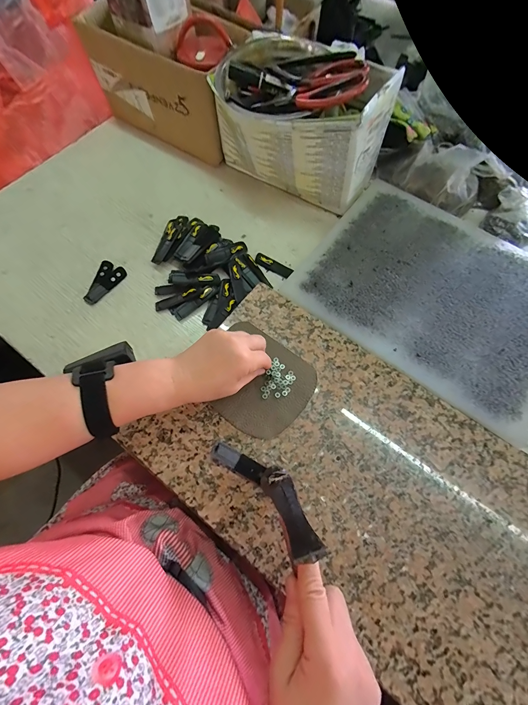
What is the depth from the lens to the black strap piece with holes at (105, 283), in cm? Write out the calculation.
Opposite edges: (111, 262), (90, 305)
True size across the view ≈ 7.9 cm
Size in pixels = √((111 − 90)² + (305 − 262)²) = 48 px
Focal length ≈ 280 px
Depth = focal length × true size / size in pixels = 280 × 7.9 / 48 = 46.1 cm
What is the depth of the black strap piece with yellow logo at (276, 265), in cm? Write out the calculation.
Opposite edges: (255, 257), (290, 275)
True size across the view ≈ 6.7 cm
Size in pixels = √((290 − 255)² + (275 − 257)²) = 39 px
Depth = focal length × true size / size in pixels = 280 × 6.7 / 39 = 48.1 cm
